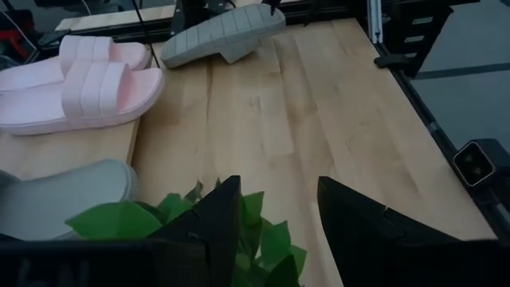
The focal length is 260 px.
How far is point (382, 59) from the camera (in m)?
0.48
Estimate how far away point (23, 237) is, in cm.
25.7
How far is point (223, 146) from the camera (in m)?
0.40
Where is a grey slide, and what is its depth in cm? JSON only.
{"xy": [227, 35], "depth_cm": 46.7}
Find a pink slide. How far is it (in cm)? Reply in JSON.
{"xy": [107, 92], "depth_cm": 35.8}
